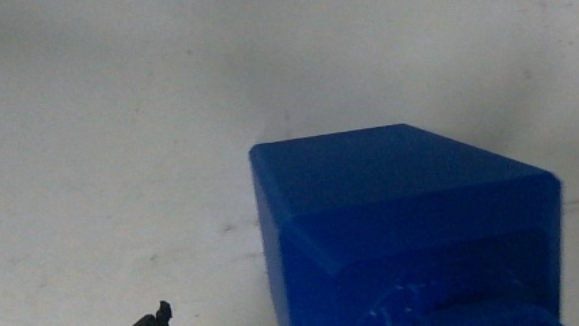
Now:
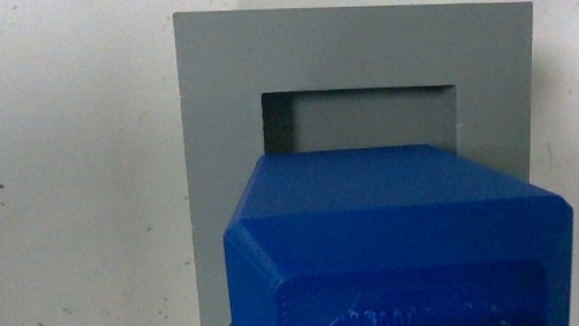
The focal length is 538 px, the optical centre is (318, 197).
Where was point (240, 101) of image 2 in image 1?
out of view
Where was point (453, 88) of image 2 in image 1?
out of view
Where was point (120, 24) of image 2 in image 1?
out of view
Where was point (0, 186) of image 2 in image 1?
out of view
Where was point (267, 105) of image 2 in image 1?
out of view
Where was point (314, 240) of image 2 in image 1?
moved
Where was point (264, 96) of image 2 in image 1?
out of view
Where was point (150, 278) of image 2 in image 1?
out of view
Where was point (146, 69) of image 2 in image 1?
out of view
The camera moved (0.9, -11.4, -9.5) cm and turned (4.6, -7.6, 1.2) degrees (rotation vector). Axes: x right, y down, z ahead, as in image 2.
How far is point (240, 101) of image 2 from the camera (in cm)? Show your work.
Same point in image 1: out of view, so can't triangulate
Depth by eye ≈ 13.9 cm
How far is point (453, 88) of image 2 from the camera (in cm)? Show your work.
Same point in image 1: out of view, so can't triangulate
Depth by eye ≈ 14.5 cm
